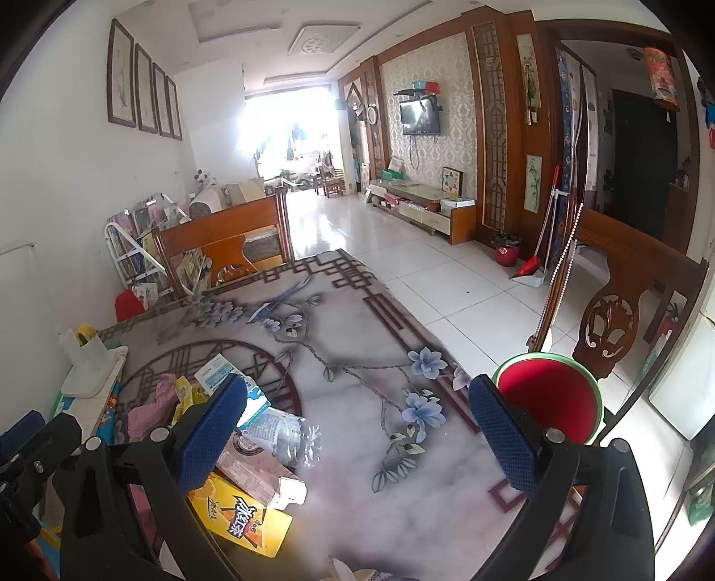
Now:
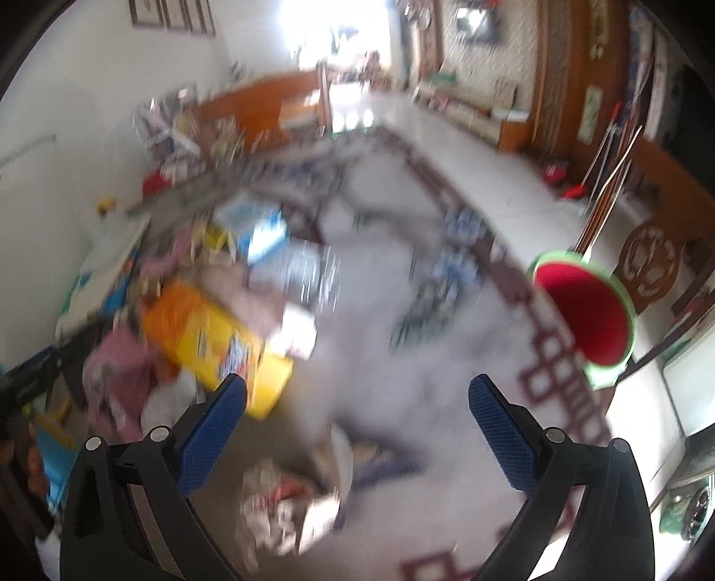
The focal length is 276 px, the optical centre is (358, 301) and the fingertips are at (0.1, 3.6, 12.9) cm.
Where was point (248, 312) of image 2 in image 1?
[245, 477]
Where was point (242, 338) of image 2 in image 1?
[246, 503]
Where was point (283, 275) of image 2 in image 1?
[270, 438]
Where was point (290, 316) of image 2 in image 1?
[285, 483]
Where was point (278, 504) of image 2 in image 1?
out of view
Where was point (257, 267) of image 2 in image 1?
[246, 432]
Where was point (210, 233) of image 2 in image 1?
[195, 391]
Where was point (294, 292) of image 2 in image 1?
[282, 455]
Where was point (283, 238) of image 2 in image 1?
[265, 407]
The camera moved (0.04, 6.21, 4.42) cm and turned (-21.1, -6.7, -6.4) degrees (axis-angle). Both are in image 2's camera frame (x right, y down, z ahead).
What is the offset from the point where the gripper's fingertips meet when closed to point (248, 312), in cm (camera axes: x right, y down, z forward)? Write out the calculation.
Same point in image 1: (245, 477)
Lens distortion: too large to triangulate
Depth by eye ~ 23.0 cm
Right of the camera ~ -9.7 cm
Down from the camera ~ 1.0 cm
Offset = (right, down, depth) - fingertips = (-9.7, 1.0, 23.0) - (0.1, 3.6, 12.9) = (-9.8, -2.6, 10.1) cm
Would closing now pinch that exact spot? no
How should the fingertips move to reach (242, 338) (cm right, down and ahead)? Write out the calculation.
Same point in image 1: (246, 503)
Lens distortion: too large to triangulate
Depth by eye ~ 21.4 cm
Right of the camera ~ -9.7 cm
Down from the camera ~ 3.2 cm
Offset = (right, down, depth) - fingertips = (-9.7, 3.2, 21.4) - (0.1, 3.6, 12.9) = (-9.8, -0.4, 8.5) cm
Would closing now pinch that exact spot? no
